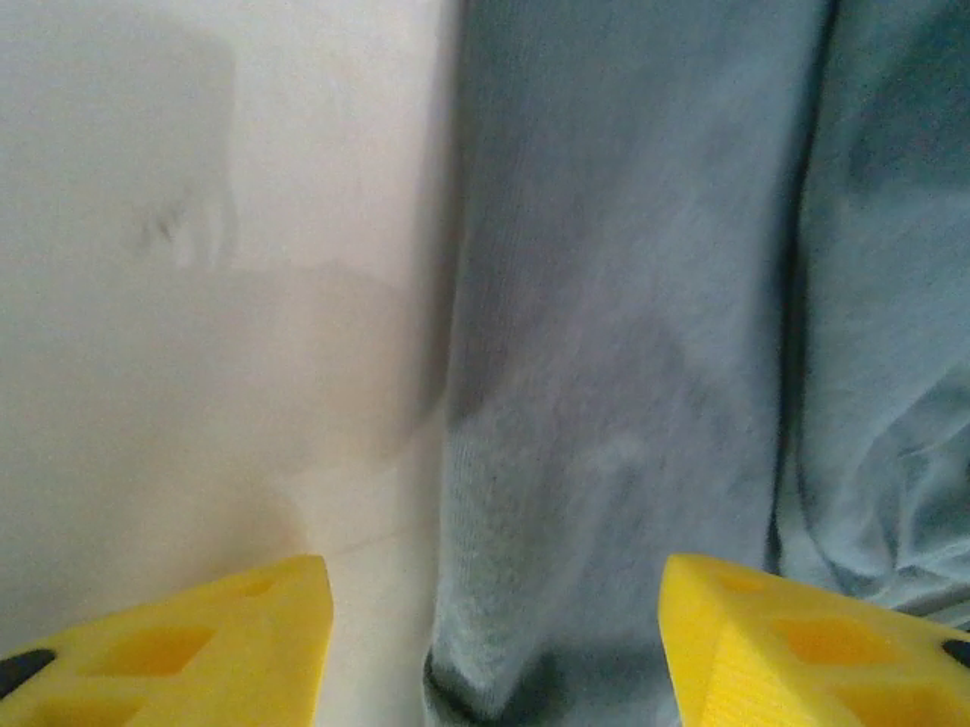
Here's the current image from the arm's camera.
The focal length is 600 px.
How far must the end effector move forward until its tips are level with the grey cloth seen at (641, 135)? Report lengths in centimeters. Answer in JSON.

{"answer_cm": 3.5}

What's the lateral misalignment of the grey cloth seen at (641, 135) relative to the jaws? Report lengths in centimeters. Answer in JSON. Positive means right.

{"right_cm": 2.4}

